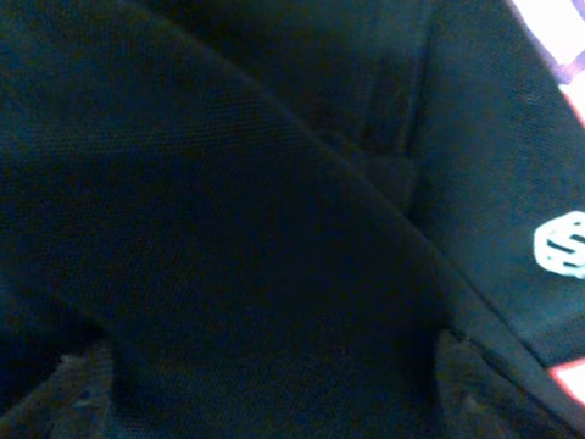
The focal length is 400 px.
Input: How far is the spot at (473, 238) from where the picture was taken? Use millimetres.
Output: Roughly 113 mm.
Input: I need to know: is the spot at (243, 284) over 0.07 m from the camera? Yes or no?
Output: Yes.
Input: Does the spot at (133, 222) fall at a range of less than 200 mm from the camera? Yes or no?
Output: Yes.
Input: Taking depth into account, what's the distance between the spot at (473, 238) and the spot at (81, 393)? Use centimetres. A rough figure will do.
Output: Roughly 10 cm.
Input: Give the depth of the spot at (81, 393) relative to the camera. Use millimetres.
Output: Roughly 71 mm.
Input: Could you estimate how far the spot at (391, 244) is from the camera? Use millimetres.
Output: Roughly 103 mm.
